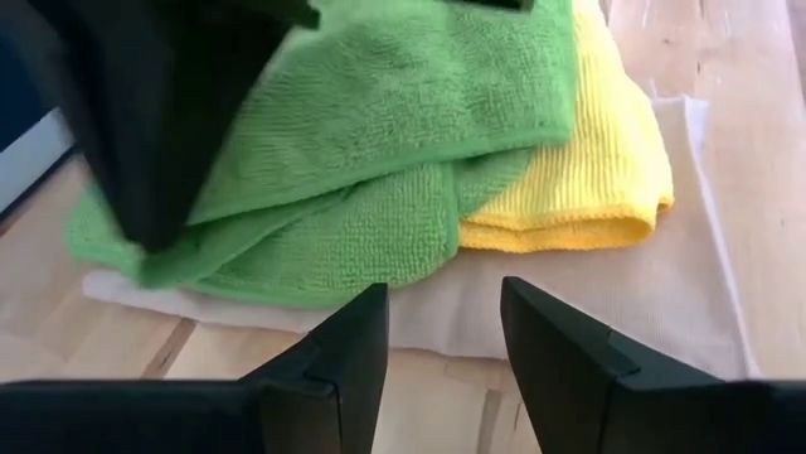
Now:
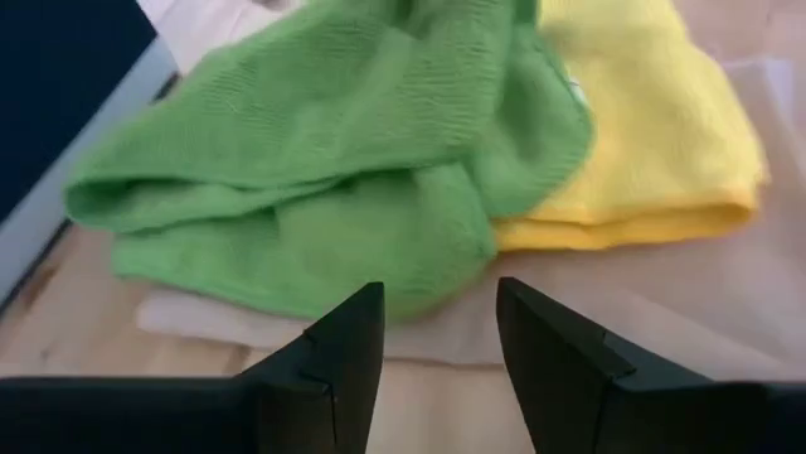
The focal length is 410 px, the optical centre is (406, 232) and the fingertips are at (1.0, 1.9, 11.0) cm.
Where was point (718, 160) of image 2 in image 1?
[631, 179]
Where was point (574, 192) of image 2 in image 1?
[509, 200]
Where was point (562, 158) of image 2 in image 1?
[505, 169]
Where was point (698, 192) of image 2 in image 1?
[611, 206]
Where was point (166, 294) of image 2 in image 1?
[114, 269]
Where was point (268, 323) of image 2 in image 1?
[225, 305]
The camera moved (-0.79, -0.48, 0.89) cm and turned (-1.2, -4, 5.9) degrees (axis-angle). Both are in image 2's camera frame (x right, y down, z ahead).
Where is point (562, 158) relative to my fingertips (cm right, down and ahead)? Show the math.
Same point in image 1: (505, 169)
Lens distortion: small
With the camera's turn undone = (505, 169) rotated by (1.2, 4, -5.9) degrees = (529, 147)
Disparity in x = 529 - 562 = -33 px
Pixels from centre = 529 - 406 = 123 px
Depth = (focal length · move right - pixels from centre · move ahead) / disparity = (410 · (-0.79) - 123 · 0.89) / (-33) = (-323.9 - 109.47) / (-33) = -433.37 / (-33) = 13.1 cm
Right of the camera = (x - centre x) · depth / focal length = (562 - 406) · 13.1 / 410 = 5.0 cm
Down from the camera = (y - centre y) · depth / focal length = (158 - 232) · 13.1 / 410 = -2.4 cm
From the fingertips = (right, down, depth) - fingertips = (5.0, -2.4, 13.1) - (1.0, 1.9, 11.0) = (4.0, -4.3, 2.1) cm
Between the fingers? no
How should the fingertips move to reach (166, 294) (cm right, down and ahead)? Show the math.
Same point in image 1: (114, 269)
Lens distortion: small
With the camera's turn undone = (114, 269) rotated by (1.2, 4, -5.9) degrees = (160, 286)
Disparity in y = 286 - 294 = -8 px, too small to triangulate
Depth by eye ≈ 17.5 cm
Right of the camera = (x - centre x) · depth / focal length = (166 - 406) · 17.5 / 410 = -10.2 cm
Down from the camera = (y - centre y) · depth / focal length = (294 - 232) · 17.5 / 410 = 2.6 cm
From the fingertips = (right, down, depth) - fingertips = (-10.2, 2.6, 17.5) - (1.0, 1.9, 11.0) = (-11.2, 0.7, 6.5) cm
Between the fingers? no
